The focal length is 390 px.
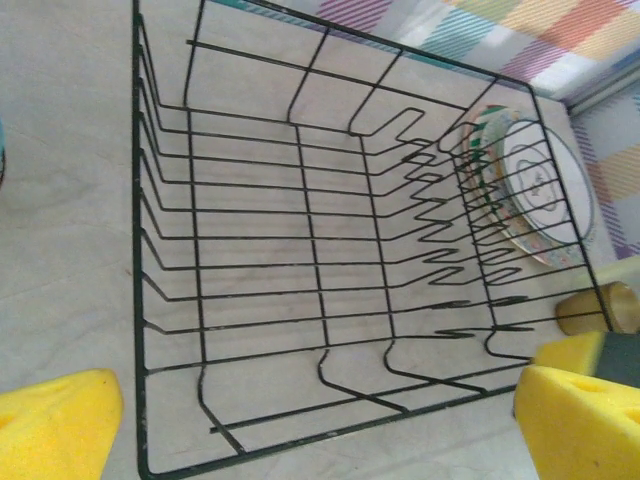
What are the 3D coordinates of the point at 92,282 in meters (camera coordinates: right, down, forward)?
(-0.173, 0.032, 0.304)

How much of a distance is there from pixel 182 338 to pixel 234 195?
0.141m

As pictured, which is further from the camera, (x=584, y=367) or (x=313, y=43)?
(x=313, y=43)

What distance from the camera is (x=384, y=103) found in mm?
519

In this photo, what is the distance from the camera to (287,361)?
1.166ft

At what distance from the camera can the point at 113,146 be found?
34.4 centimetres

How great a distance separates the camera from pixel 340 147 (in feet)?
1.512

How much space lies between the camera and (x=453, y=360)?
44.0cm

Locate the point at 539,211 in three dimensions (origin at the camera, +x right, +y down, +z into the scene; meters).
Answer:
(0.329, -0.044, 0.569)

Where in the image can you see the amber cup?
[591,309]

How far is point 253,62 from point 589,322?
0.533m

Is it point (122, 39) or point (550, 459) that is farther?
point (122, 39)

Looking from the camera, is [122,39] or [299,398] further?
[122,39]

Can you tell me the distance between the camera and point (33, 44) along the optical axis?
340 millimetres

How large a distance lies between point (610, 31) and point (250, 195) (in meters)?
0.646

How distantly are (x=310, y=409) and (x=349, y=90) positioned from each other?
376mm

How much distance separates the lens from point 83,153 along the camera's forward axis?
1.085 ft

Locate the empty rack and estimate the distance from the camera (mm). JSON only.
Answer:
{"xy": [300, 250], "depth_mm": 396}

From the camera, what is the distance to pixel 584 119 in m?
0.791

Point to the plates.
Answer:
(535, 189)
